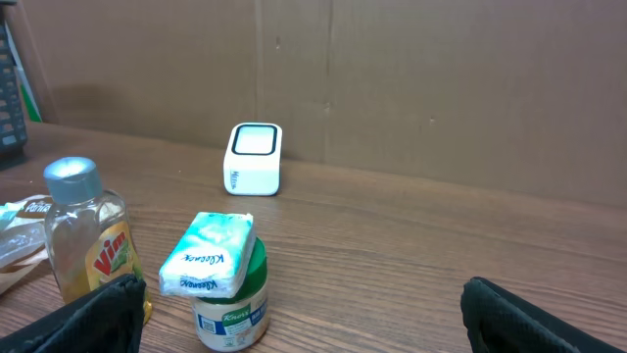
Given point (x=415, y=315) and point (x=326, y=165), return the one closer to the camera.
=> Point (x=415, y=315)
What's the distance from my viewpoint to point (x=129, y=173) (centimeters)? A rough figure will do.
=> 59 cm
closer one? point (x=68, y=274) / point (x=500, y=301)
=> Point (x=500, y=301)
What's the distance from my viewpoint to point (x=241, y=64) (centimeters)? A rough figure will do.
=> 63 cm
